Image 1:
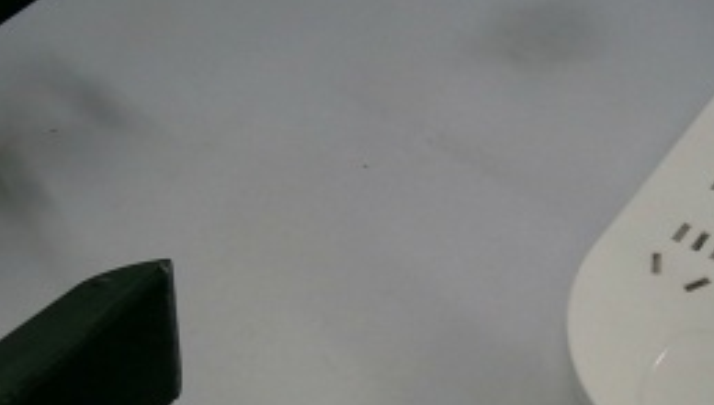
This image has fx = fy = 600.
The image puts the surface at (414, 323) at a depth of 234 millimeters.
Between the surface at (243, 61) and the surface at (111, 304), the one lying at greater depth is the surface at (243, 61).
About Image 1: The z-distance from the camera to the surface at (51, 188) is 373 millimeters.
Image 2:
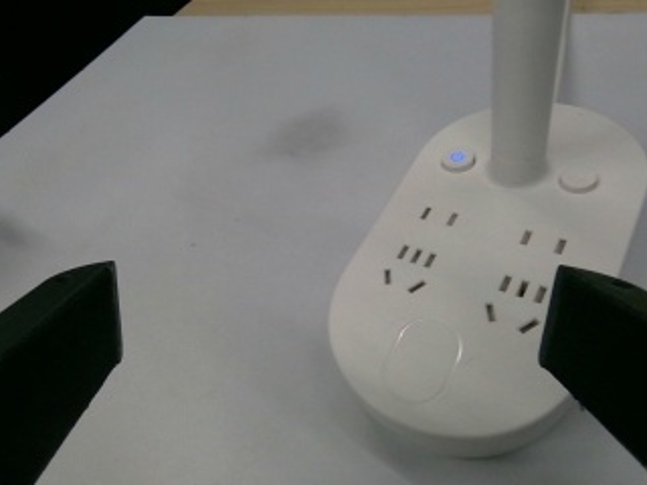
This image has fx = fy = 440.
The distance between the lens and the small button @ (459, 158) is 223 millimeters.
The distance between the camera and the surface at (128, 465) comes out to 206 millimeters.
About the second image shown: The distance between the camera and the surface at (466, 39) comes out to 334 millimeters.
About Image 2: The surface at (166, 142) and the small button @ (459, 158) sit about 261 millimeters from each other.
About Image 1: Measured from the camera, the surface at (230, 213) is 307 millimeters away.
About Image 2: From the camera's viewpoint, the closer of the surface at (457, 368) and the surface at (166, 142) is the surface at (457, 368).
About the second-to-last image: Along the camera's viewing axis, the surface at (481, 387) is 210 millimeters out.
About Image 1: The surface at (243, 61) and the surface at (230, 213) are 119 millimeters apart.
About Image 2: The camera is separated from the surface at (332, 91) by 345 millimeters.
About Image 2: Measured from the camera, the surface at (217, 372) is 224 millimeters away.
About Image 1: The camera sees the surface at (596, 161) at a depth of 248 millimeters.
